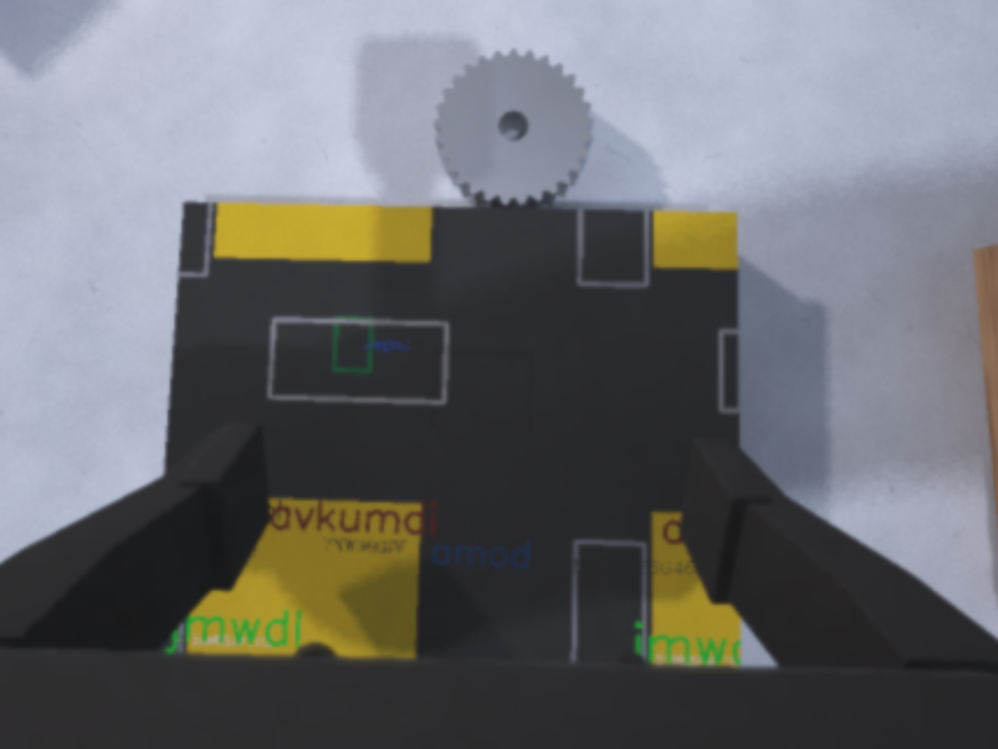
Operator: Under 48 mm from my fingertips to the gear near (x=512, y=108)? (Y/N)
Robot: N
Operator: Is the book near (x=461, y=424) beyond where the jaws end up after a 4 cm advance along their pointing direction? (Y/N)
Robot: N
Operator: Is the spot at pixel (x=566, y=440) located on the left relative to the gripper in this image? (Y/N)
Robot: N
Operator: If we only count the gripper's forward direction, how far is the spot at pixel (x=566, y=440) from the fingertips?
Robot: 15 mm
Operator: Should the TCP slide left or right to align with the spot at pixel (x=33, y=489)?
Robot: Left
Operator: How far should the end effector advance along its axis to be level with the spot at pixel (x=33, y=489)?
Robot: 29 mm
